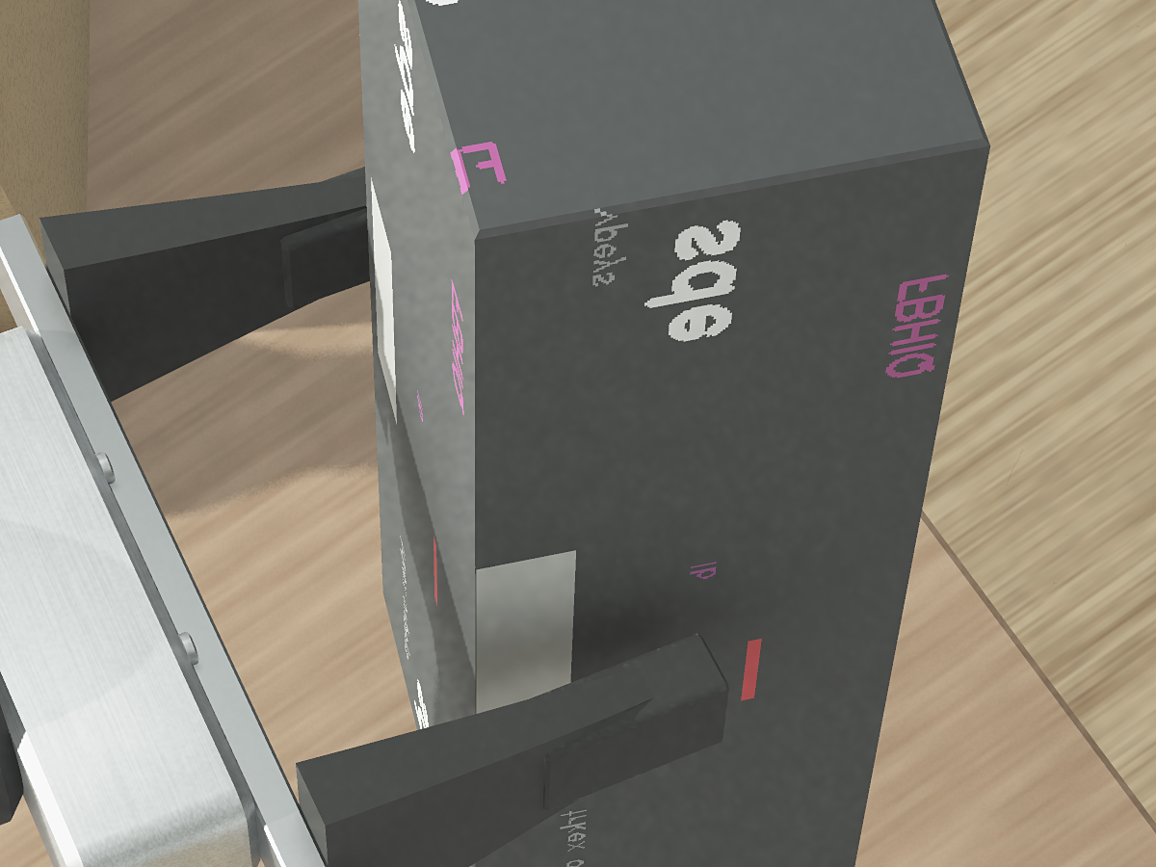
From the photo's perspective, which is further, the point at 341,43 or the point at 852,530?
the point at 341,43

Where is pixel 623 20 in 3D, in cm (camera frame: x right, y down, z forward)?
(0.6, -5.3, 47.8)

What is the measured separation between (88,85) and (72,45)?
0.089 ft

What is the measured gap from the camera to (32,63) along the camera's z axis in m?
0.893

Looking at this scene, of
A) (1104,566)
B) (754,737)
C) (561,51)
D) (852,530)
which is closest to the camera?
(561,51)

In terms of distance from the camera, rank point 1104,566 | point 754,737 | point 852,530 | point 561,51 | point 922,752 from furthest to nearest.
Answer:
point 1104,566 > point 922,752 > point 754,737 > point 852,530 > point 561,51

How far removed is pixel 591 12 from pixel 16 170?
41.0 cm

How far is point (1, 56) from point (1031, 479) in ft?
3.656

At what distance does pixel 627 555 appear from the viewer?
1.747ft

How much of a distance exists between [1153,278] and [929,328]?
144.5 centimetres

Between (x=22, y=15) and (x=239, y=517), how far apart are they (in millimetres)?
149

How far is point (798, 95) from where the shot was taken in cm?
47.2

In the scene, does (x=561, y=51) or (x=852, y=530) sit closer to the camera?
(x=561, y=51)

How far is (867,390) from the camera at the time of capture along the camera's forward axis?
0.511 meters

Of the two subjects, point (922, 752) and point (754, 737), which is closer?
point (754, 737)

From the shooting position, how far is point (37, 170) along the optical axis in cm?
89.7

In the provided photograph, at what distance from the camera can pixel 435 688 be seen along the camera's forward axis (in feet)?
2.011

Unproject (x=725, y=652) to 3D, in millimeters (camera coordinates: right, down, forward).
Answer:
(22, 33, 564)

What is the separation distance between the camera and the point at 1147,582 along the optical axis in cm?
188.2

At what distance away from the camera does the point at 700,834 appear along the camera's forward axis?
614 mm

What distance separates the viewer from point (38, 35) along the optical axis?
903mm

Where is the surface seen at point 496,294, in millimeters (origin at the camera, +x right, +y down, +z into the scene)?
(-10, -18, 470)

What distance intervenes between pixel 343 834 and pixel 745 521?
0.073 metres
